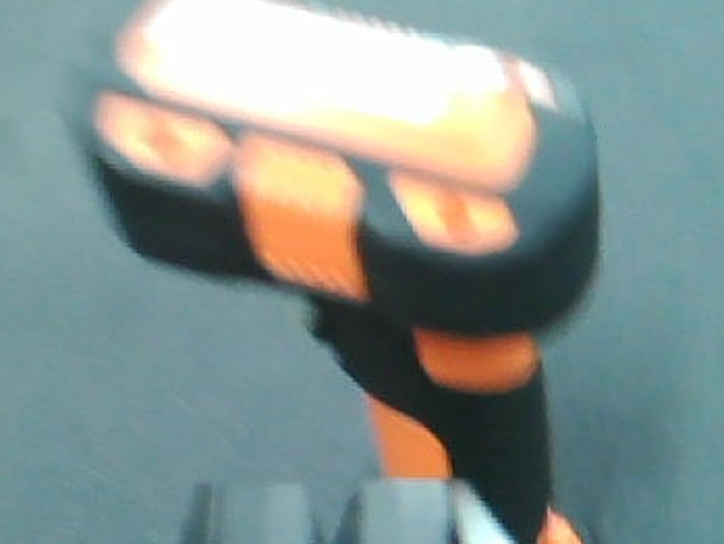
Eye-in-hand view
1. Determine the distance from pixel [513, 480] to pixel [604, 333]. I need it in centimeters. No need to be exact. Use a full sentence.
The actual distance between pixel [513, 480] and pixel [604, 333] is close to 15 centimeters.
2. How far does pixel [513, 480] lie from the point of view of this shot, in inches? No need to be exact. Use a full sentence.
The z-distance from the camera to pixel [513, 480] is 10 inches.
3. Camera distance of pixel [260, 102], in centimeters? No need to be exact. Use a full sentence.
Looking through the camera, pixel [260, 102] is about 20 centimeters away.
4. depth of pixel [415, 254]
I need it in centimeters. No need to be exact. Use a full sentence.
Pixel [415, 254] sits 19 centimeters from the camera.
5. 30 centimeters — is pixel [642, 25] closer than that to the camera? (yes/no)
No
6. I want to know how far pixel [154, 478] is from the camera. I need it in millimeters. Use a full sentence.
From where the picture was taken, pixel [154, 478] is about 368 millimeters away.
